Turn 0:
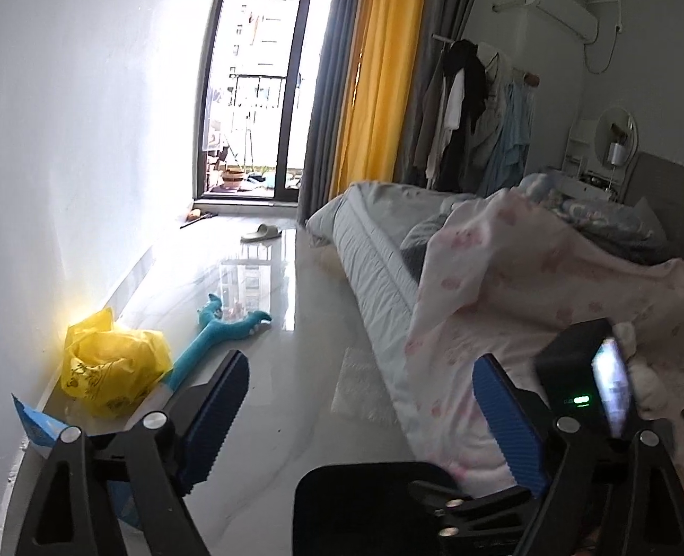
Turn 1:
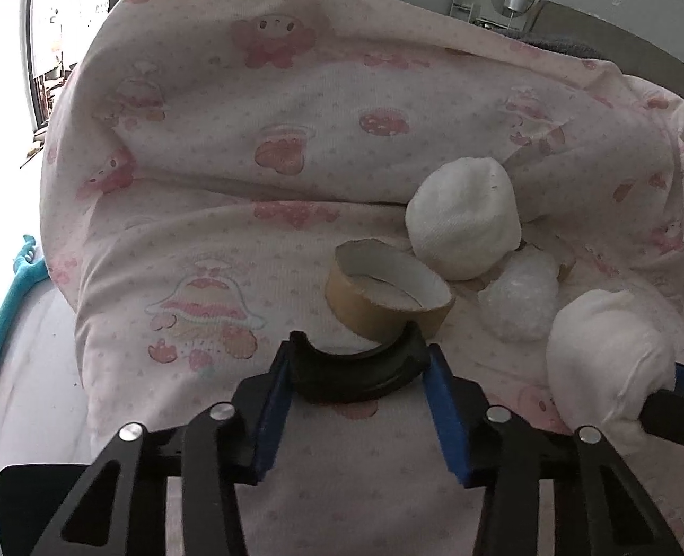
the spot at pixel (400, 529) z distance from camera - 0.08 m
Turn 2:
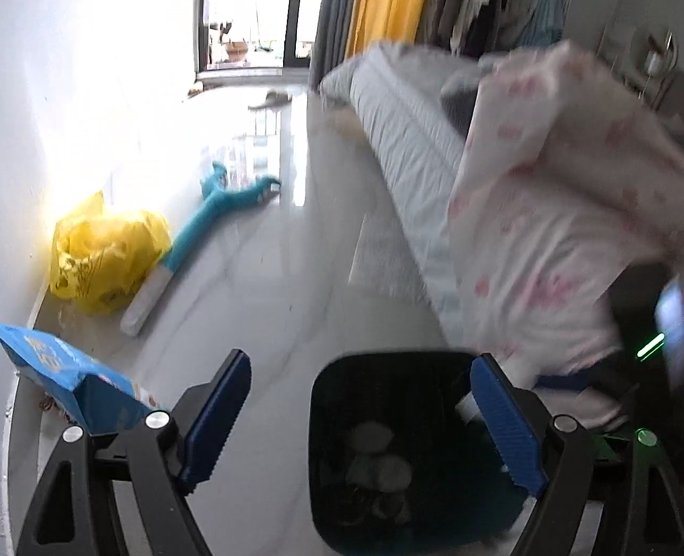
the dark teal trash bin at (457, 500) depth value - 0.42 m
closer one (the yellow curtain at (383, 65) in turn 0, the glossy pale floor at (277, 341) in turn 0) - the glossy pale floor
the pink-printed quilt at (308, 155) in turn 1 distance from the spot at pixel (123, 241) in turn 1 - 0.12 m
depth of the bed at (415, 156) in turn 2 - 0.58 m
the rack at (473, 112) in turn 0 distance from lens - 1.71 m
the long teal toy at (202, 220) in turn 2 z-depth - 0.81 m
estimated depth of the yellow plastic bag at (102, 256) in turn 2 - 0.55 m
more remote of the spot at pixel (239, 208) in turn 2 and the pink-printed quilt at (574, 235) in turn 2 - the spot at pixel (239, 208) in turn 2
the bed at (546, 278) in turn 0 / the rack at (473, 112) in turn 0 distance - 1.69 m
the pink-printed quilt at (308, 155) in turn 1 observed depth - 0.18 m
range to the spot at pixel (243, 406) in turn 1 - 0.08 m
